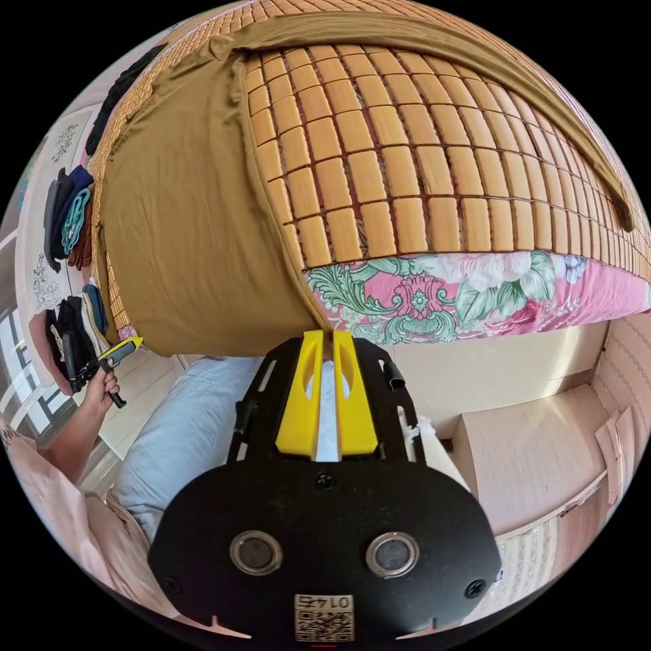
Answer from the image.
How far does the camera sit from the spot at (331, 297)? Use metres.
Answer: approximately 0.184 m
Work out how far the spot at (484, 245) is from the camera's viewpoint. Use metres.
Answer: approximately 0.116 m
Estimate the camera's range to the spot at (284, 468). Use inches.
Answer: approximately 1.8 in
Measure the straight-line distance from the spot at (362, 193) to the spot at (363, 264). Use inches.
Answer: approximately 2.4 in
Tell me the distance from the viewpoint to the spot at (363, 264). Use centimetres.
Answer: approximately 16.1 cm
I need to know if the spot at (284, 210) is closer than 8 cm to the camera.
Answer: no
